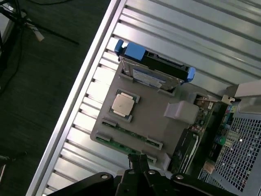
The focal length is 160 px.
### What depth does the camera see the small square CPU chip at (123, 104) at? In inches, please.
14.3in

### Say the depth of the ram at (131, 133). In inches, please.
14.3in

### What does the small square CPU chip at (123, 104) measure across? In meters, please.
0.044m

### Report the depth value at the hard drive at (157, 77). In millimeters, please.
261mm

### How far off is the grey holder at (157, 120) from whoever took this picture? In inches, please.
14.6in

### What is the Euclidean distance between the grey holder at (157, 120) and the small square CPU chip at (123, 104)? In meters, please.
0.087m

